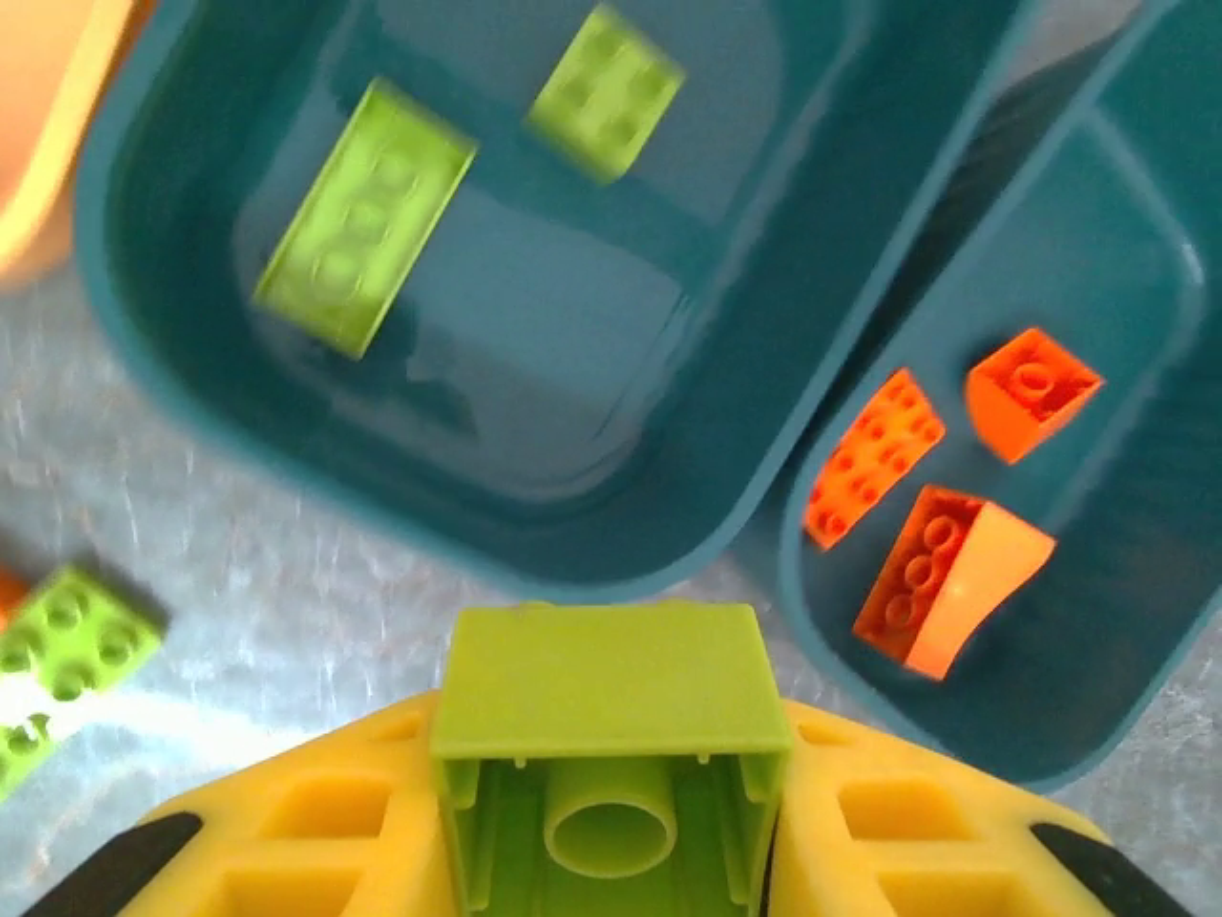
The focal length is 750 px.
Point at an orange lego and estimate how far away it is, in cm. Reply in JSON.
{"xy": [1028, 390], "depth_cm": 26.8}
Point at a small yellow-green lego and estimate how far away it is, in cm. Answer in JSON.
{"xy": [73, 640], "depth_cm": 20.3}
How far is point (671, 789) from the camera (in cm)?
8.0
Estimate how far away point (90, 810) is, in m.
0.220
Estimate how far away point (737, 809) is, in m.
0.078
